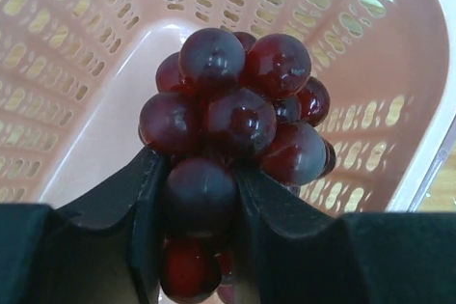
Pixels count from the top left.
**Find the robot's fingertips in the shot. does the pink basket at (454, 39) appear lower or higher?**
The pink basket at (454, 39) is higher in the shot.

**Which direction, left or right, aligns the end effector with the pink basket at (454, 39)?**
Measured against the claw, the pink basket at (454, 39) lies right.

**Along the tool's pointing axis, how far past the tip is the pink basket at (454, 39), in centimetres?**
The approach depth from the fingertips to the pink basket at (454, 39) is about 2.6 cm.

